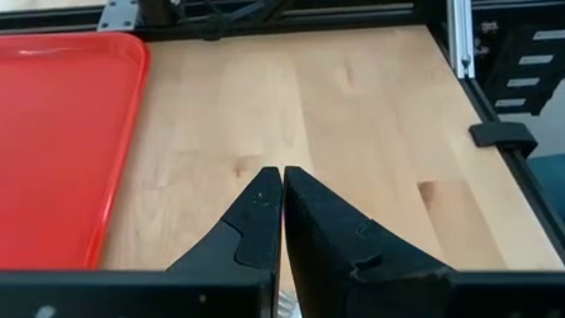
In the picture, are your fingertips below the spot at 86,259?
No.
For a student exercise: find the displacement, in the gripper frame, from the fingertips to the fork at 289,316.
You'd move 2.4 centimetres right, 19.1 centimetres down and 14.2 centimetres forward.
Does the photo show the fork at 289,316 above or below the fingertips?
The fork at 289,316 appears below the fingertips in the photo.
